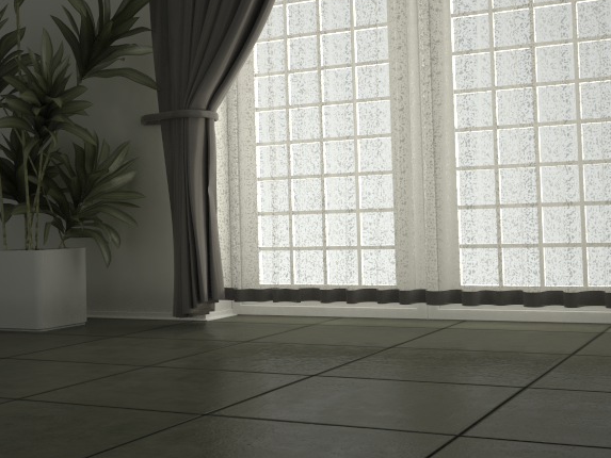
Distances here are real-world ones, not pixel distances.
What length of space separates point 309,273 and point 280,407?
183 centimetres

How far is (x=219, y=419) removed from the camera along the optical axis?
2.19m

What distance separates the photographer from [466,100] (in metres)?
3.71

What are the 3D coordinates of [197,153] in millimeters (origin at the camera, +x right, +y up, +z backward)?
(-466, 325, -4050)

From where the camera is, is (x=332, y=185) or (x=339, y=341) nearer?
(x=339, y=341)

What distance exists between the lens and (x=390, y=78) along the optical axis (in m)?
3.93

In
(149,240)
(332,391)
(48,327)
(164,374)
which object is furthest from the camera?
(149,240)

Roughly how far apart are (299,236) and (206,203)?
43cm

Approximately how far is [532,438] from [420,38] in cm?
224

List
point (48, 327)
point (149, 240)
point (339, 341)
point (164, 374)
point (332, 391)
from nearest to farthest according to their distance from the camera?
point (332, 391) → point (164, 374) → point (339, 341) → point (48, 327) → point (149, 240)

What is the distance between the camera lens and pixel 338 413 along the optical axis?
2.21 metres

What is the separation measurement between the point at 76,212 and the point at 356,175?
1303mm

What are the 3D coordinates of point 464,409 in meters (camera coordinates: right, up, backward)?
(0.37, -0.42, -2.23)

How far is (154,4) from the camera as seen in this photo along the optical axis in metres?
4.26

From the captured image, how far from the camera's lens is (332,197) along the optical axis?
4027mm

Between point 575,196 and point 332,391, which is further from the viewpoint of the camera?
point 575,196

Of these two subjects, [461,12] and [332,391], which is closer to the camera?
[332,391]

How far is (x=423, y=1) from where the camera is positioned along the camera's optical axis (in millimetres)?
3802

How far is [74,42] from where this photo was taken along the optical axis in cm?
408

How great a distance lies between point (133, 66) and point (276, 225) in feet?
3.75

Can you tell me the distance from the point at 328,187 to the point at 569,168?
1007mm

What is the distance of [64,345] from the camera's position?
142 inches

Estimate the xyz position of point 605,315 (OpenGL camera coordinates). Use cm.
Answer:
(121, -35, -384)
